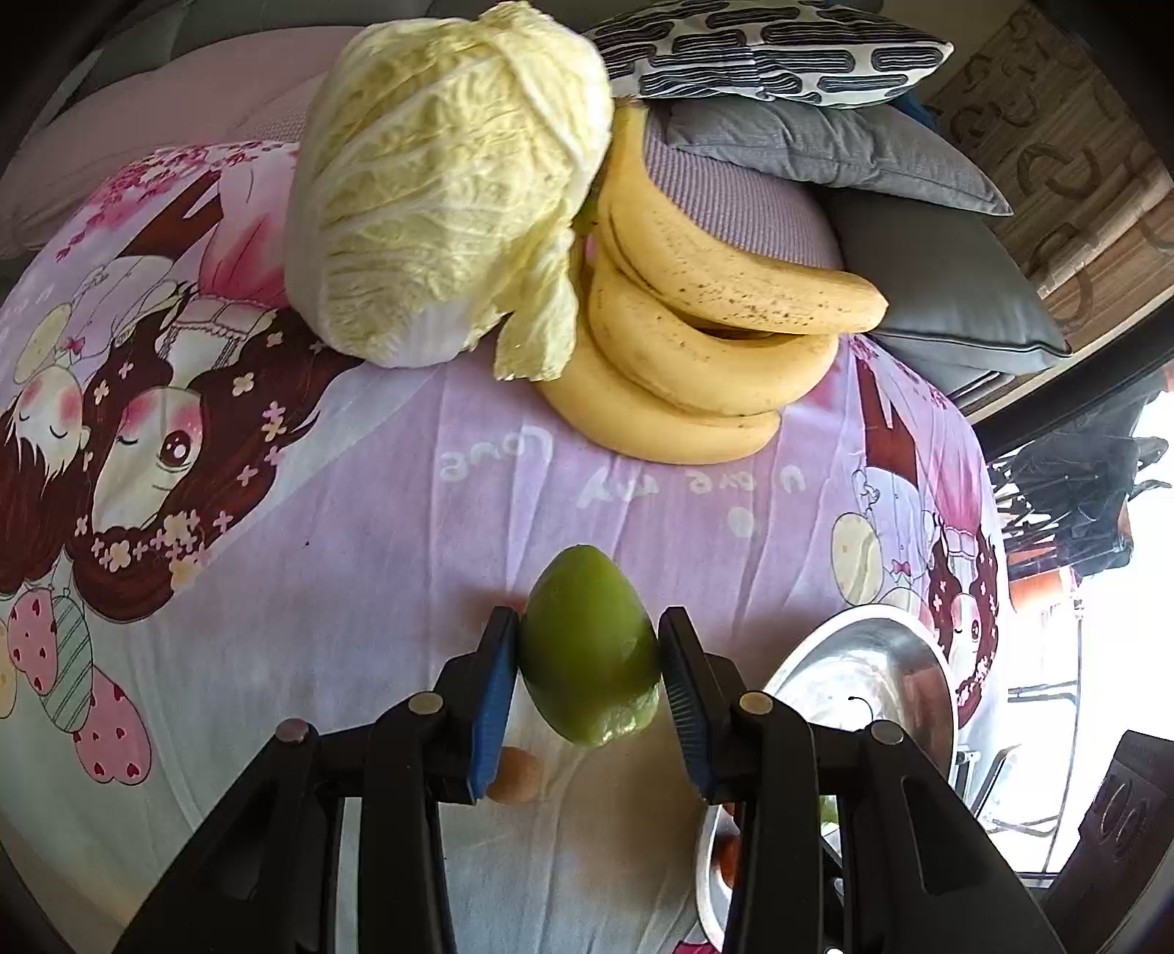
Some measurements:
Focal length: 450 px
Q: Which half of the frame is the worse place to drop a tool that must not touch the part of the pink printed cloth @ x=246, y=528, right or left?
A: Left
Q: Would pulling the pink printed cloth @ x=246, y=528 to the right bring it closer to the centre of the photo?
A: Yes
